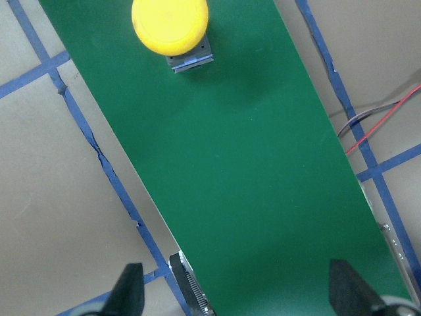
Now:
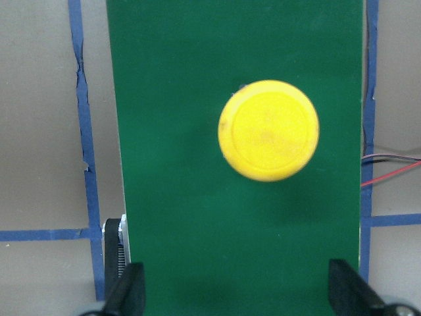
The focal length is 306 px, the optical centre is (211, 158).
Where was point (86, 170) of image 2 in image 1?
[137, 225]
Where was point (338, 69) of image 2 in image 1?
[287, 77]
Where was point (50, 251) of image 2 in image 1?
hidden
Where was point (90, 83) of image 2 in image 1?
[111, 161]
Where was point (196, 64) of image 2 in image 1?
[181, 122]
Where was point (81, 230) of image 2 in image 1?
[154, 272]
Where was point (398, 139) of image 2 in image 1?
[372, 93]
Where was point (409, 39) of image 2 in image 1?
[343, 9]
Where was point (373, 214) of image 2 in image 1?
[378, 162]
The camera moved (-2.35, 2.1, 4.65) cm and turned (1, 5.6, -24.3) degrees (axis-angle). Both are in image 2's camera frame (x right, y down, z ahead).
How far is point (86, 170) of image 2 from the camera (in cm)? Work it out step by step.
Same point in image 1: (137, 225)
Lens distortion: small
Corrected for the turn = (137, 225) rotated by (-1, -5.6, 24.3) degrees = (82, 189)
Parallax in y = 189 - 170 = 19 px
Pixels from centre = 189 - 158 = 31 px
Depth = (focal length * move down - pixels from centre * move ahead) / parallax = (306 * 2.1 - 31 * 4.65) / 19 = (642.6 - 144.15) / 19 = 498.45 / 19 = 26.2 cm
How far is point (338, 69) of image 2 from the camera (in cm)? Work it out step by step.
Same point in image 1: (287, 77)
Lens distortion: small
Corrected for the turn = (287, 77) rotated by (-1, -5.6, 24.3) degrees = (281, 116)
Parallax in x = 281 - 338 = -57 px
Pixels from centre = 281 - 211 = 70 px
Depth = (focal length * move right - pixels from centre * move ahead) / parallax = (306 * (-2.35) - 70 * 4.65) / (-57) = (-719.1 - 325.5) / (-57) = -1044.6 / (-57) = 18.3 cm
